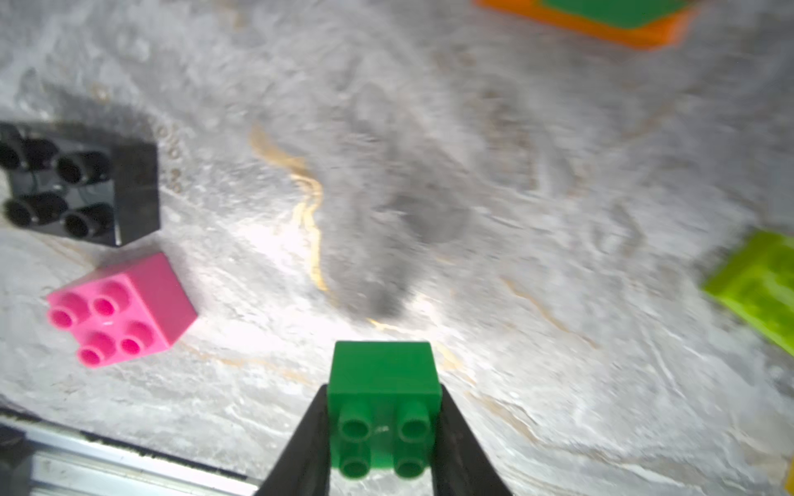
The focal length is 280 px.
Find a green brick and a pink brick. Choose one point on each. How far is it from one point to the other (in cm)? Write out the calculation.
Green brick: pixel (384, 386), depth: about 7.7 cm
Pink brick: pixel (125, 311), depth: about 10.2 cm
Difference across the image: about 9.6 cm
Depth difference = 10.2 - 7.7 = 2.5 cm
Total distance = sqrt(difference across the image^2 + depth difference^2) = sqrt(9.6^2 + 2.5^2) = 9.9 cm
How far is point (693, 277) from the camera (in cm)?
13.0
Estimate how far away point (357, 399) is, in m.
0.08
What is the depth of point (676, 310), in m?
0.14
